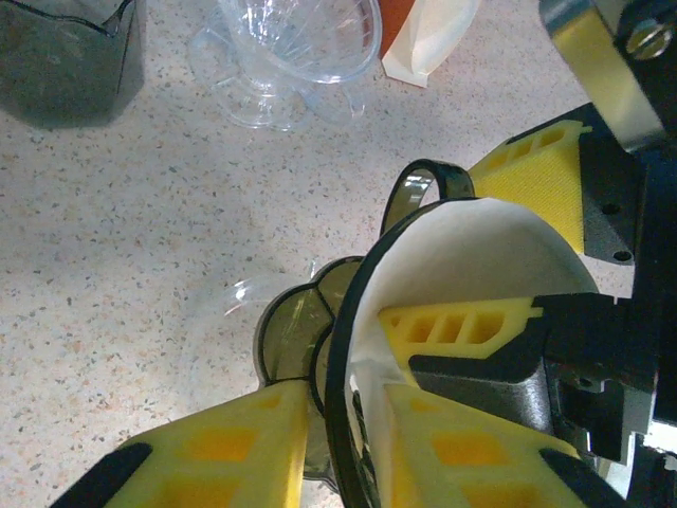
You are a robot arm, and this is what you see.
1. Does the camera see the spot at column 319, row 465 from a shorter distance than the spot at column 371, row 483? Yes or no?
no
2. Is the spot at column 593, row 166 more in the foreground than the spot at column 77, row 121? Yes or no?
yes
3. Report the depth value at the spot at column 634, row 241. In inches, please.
Close to 6.3 inches.
